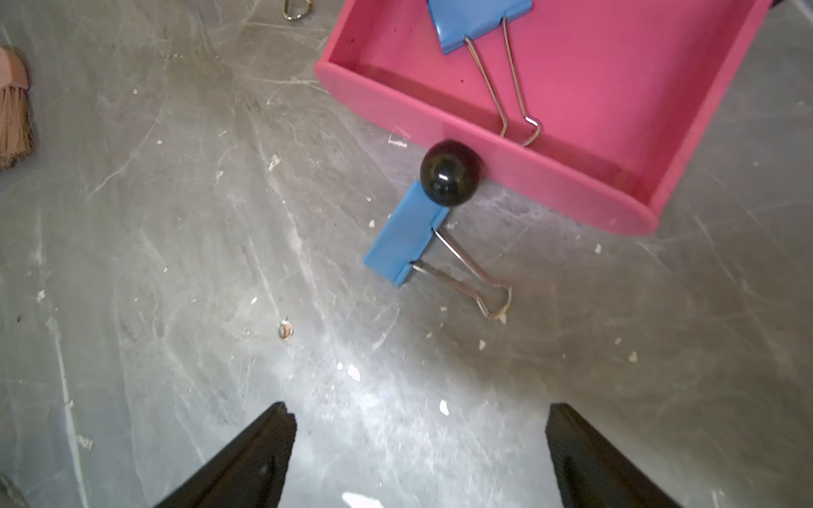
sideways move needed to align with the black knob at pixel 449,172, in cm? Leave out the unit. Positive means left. -1.5
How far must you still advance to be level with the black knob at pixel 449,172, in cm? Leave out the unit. 7.7
